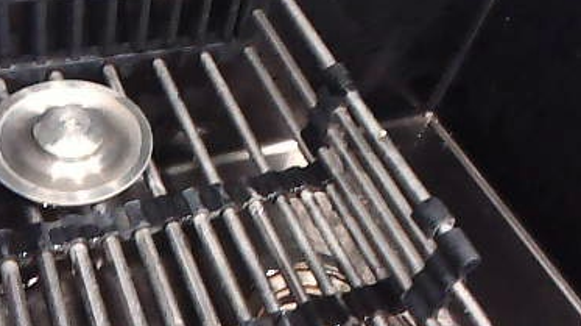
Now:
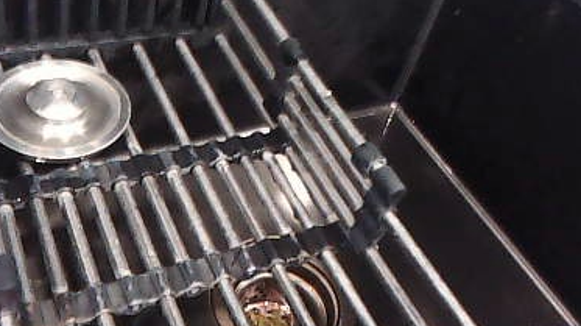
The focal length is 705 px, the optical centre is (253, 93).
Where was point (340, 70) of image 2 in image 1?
[375, 80]
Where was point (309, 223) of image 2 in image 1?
[356, 281]
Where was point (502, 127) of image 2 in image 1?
[554, 148]
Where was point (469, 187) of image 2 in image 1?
[513, 210]
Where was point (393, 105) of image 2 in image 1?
[428, 114]
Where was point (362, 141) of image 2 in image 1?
[425, 195]
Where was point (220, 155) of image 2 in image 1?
[253, 195]
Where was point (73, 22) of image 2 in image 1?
[87, 35]
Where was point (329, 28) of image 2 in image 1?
[366, 36]
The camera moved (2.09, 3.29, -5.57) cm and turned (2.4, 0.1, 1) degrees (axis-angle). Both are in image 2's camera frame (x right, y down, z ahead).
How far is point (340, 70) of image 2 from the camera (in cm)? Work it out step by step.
Match in image 1: (375, 80)
Lens distortion: small
With the camera's turn undone = (375, 80) rotated by (-2.4, -0.1, -1) degrees = (374, 107)
Shift in y = 107 − 70 = 37 px
Pixels from centre = 107 − 93 = 14 px
Depth = (focal length × move down − pixels from centre × move ahead) / shift = (705 × 3.29 − 14 × (-5.57)) / 37 = (2319.45 − (-77.98)) / 37 = 2397.43 / 37 = 64.8 cm
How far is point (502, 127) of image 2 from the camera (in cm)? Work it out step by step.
Match in image 1: (554, 148)
Lens distortion: small
With the camera's turn undone = (554, 148) rotated by (-2.4, -0.1, -1) degrees = (555, 172)
Shift in x = 555 − 502 = 53 px
Pixels from centre = 555 − 253 = 302 px
Depth = (focal length × move right − pixels from centre × move ahead) / shift = (705 × 2.09 − 302 × (-5.57)) / 53 = (1473.45 − (-1682.14)) / 53 = 3155.59 / 53 = 59.5 cm
